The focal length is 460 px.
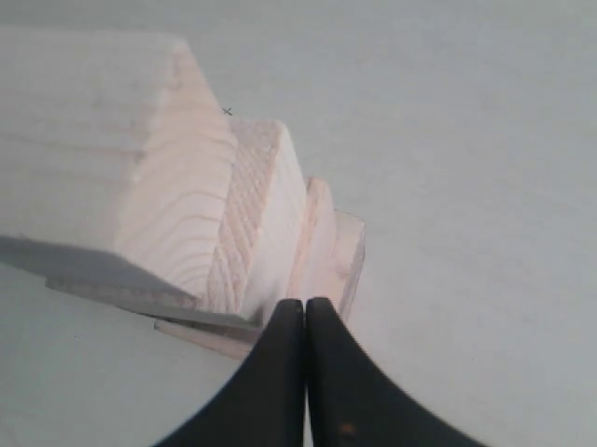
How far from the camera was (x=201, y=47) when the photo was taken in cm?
36.9

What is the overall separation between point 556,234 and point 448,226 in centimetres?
6.3

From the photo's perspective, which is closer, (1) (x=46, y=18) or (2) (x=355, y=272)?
(2) (x=355, y=272)

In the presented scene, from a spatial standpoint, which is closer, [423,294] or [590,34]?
[423,294]

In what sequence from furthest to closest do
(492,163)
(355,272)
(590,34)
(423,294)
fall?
(590,34), (492,163), (423,294), (355,272)

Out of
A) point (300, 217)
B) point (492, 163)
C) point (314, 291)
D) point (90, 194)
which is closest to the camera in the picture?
point (90, 194)

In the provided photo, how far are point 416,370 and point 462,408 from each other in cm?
3.0

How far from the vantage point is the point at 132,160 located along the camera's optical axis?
7.2 centimetres

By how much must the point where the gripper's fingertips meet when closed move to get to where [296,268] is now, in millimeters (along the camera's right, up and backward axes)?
(-2, 13, -29)

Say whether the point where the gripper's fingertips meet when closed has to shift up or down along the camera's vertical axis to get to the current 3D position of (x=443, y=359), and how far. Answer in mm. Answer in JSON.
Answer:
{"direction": "down", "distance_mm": 55}

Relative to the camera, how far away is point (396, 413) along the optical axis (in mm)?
68

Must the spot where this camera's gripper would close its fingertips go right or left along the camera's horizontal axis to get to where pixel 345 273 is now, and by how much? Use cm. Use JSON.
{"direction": "right", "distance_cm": 2.1}

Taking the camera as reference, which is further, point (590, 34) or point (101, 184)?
point (590, 34)

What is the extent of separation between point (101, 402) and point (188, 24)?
11.29 inches

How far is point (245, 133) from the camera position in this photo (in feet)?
0.376

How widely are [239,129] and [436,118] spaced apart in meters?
0.236

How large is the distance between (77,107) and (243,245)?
0.147ft

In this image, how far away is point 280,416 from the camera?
6.8 centimetres

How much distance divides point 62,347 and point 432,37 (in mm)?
334

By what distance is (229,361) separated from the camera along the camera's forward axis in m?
0.279

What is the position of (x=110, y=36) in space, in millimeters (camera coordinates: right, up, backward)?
(-32, 29, -80)

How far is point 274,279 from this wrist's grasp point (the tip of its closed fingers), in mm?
16

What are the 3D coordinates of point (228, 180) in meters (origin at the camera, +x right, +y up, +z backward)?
(-0.016, 0.006, -0.108)

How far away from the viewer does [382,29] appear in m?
0.353

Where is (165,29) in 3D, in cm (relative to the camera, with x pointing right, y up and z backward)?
(-10.8, 14.5, -38.1)

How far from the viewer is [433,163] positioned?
1.010 ft

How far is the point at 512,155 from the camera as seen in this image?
0.303 meters
